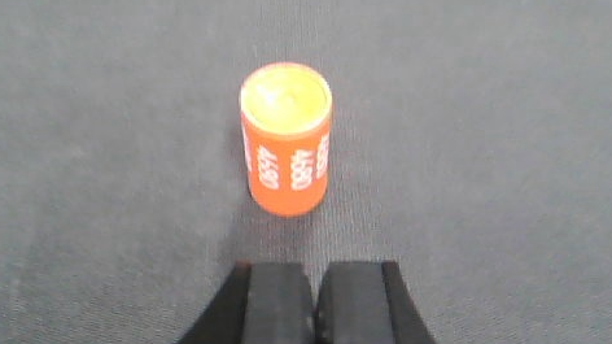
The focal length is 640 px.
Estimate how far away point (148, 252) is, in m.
0.34
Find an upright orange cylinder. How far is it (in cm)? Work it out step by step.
Pixel: (285, 138)
Edge pixels: (244, 139), (328, 139)
Span in pixels = 328 − 244 = 84 px
True span ≈ 4.2 cm
Depth = focal length × true span / span in pixels = 640 × 4.2 / 84 = 32.0 cm
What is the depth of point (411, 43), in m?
0.44
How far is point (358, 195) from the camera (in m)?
0.37
